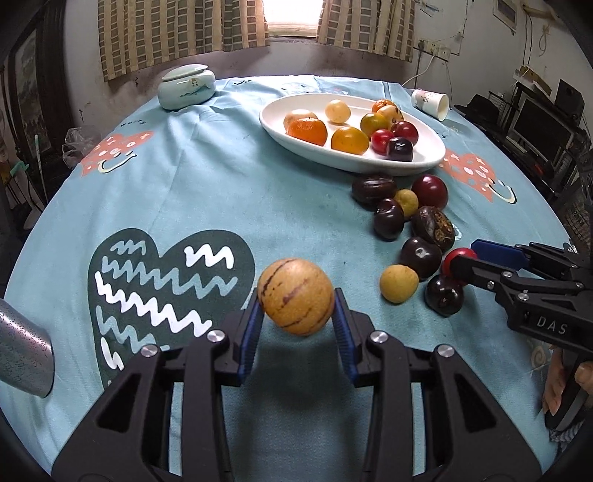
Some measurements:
Where would you grab the paper cup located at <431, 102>, its right or left side, to pull it in toward the middle of the image?
=> Left
Suppose someone insists the red fruit located at <431, 191> is not farther from the camera than the paper cup. Are they right or wrong?
=> Right
Passing an item from the spot of the striped yellow melon-like fruit located at <295, 291> to the spot of the paper cup, which image direction does it move: right or left?
=> Right
Working rightmost-first in the camera view, which should be grasped before the other, the red fruit located at <431, 191> or the striped yellow melon-like fruit located at <295, 291>?
=> The red fruit
Once the picture is rotated 180 degrees, which would have the larger top-origin y pixel value, the paper cup or the striped yellow melon-like fruit located at <295, 291>?
=> The paper cup
